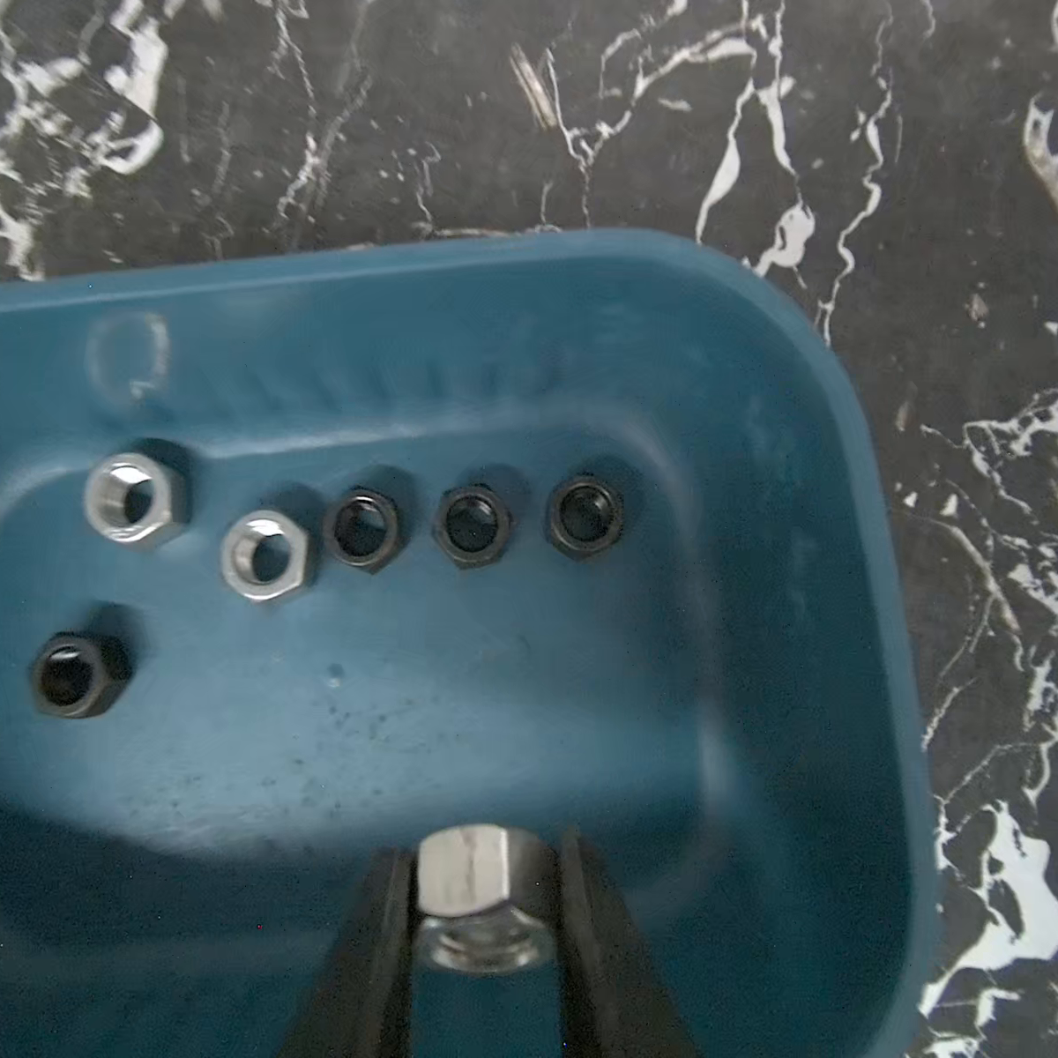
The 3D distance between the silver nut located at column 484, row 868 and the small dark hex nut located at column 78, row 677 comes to 144 millimetres.
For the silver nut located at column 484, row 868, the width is 19 millimetres.
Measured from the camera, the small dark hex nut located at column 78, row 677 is 167 millimetres away.
